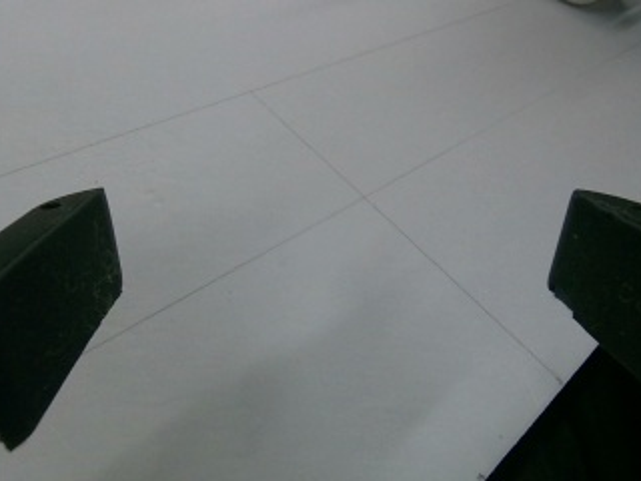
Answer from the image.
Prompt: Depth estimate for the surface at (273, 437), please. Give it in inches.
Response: Around 5.2 inches

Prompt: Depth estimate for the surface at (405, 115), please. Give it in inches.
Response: Around 9.6 inches

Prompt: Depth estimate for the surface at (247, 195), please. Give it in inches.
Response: Around 7.5 inches

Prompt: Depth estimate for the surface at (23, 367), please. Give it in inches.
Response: Around 2.4 inches

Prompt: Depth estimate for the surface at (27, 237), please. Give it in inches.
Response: Around 2.6 inches

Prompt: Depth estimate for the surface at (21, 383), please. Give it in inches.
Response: Around 2.4 inches

